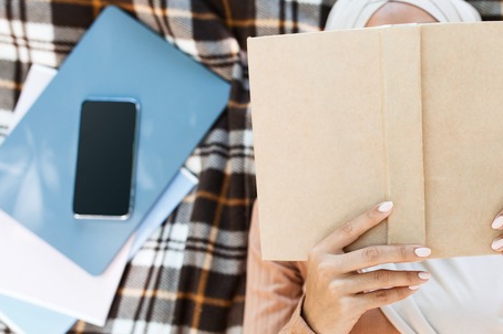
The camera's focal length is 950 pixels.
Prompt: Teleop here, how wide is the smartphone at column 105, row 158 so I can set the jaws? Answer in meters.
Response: About 0.076 m

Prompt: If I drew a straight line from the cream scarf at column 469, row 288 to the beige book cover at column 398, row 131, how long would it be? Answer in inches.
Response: About 11.1 in

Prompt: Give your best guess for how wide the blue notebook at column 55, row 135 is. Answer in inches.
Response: About 8.0 in

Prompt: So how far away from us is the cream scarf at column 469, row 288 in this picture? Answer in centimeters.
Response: About 105.4 cm

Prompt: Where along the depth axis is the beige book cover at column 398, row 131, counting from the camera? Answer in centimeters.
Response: About 84.6 cm

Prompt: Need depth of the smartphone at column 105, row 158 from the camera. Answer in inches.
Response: About 49.1 in

